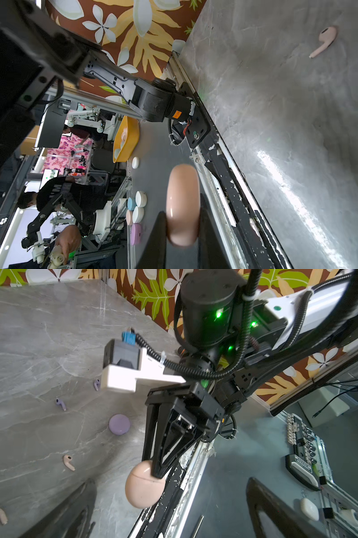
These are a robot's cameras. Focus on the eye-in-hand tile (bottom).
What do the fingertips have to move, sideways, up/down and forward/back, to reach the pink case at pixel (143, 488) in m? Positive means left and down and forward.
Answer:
(0.031, 0.069, 0.048)
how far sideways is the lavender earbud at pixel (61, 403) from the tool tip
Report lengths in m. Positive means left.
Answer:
0.254
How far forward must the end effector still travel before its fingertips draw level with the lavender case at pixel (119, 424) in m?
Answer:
0.240
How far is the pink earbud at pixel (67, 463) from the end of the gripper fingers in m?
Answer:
0.293
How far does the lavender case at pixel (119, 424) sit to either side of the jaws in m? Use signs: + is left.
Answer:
0.123
